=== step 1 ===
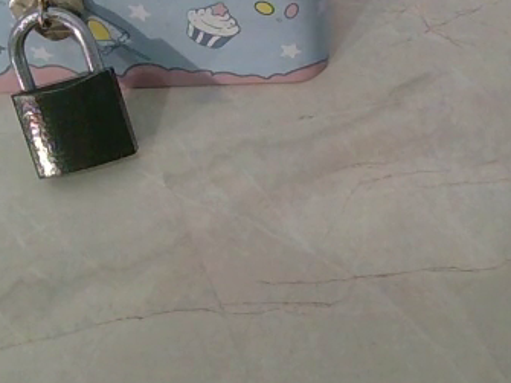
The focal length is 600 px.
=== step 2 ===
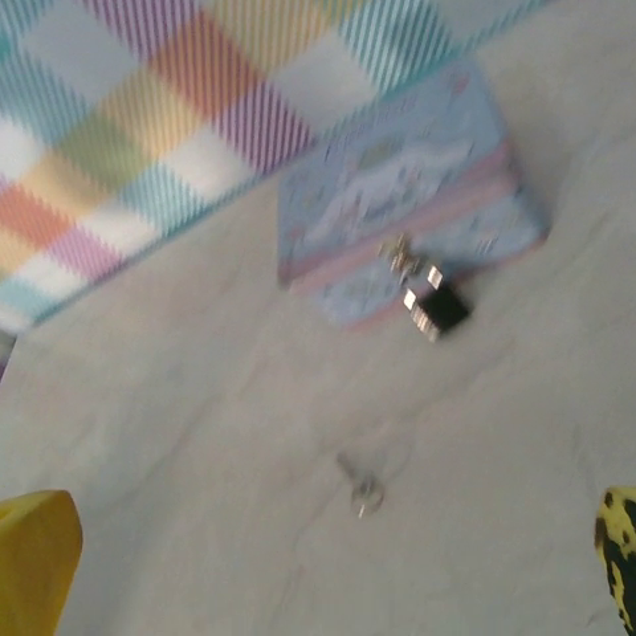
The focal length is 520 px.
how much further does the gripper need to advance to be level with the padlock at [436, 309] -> approximately 24.2 cm
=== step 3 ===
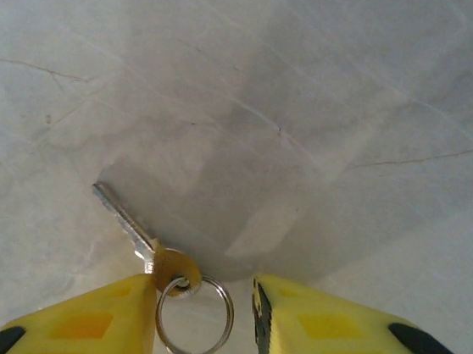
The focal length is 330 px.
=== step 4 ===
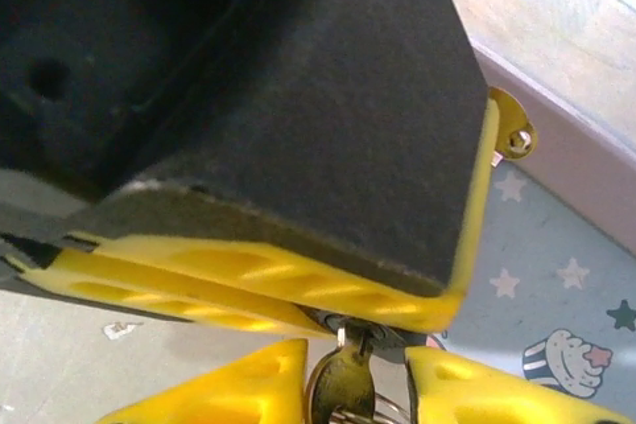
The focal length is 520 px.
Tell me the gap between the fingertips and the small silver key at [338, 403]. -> approximately 1.0 cm
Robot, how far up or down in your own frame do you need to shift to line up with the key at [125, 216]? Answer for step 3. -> up 2.1 cm
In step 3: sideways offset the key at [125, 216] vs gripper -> left 2.1 cm
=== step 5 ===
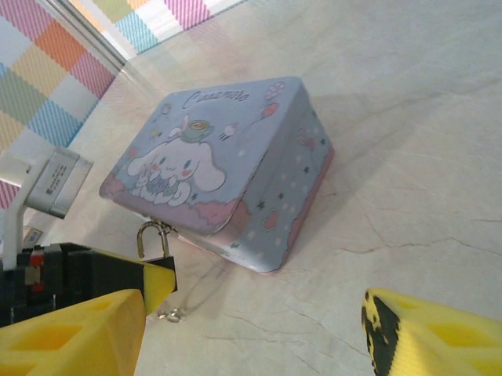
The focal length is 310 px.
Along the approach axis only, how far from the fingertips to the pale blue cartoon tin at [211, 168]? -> approximately 12.8 cm
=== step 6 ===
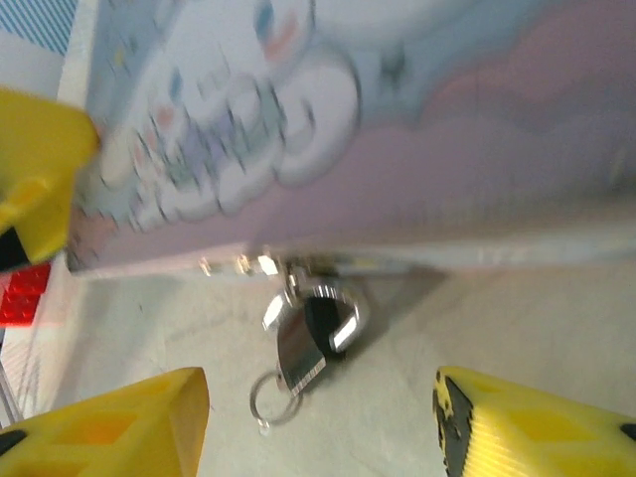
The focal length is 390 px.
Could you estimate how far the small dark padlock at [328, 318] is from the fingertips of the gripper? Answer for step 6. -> approximately 4.3 cm
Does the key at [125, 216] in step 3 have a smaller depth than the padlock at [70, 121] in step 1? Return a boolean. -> true
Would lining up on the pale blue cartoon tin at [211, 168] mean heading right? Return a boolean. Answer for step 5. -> false
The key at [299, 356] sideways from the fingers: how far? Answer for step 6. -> left 0.7 cm
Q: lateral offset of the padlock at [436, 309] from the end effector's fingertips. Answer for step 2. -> right 6.9 cm
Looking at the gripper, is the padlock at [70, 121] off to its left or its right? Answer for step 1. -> left
